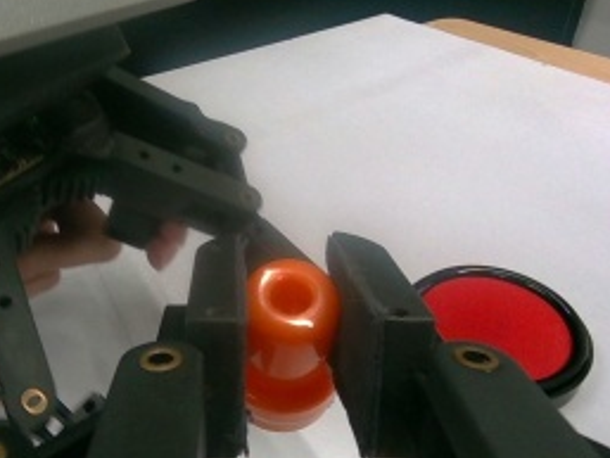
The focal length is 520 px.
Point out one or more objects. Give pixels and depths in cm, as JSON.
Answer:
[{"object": "orange stamp", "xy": [288, 345], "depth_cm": 8.3}]

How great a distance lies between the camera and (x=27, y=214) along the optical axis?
122 millimetres

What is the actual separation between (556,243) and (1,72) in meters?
0.253

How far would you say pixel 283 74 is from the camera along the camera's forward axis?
0.457m

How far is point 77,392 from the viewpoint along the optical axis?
0.647 feet

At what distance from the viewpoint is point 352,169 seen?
1.080 feet

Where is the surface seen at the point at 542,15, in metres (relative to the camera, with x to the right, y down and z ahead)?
(0.458, -0.417, 1.085)

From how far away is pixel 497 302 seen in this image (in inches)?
8.63

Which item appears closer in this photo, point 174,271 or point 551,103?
point 174,271

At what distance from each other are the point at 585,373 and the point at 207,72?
387 mm

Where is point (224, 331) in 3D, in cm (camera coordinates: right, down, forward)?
(-1.1, 1.3, 6.7)

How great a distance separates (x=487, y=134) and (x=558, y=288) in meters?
0.147

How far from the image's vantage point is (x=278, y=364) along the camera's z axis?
0.290ft

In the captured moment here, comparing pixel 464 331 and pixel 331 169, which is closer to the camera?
pixel 464 331

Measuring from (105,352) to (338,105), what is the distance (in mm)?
265

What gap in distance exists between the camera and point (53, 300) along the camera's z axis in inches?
9.42

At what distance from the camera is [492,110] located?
387mm

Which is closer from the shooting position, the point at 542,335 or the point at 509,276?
the point at 542,335
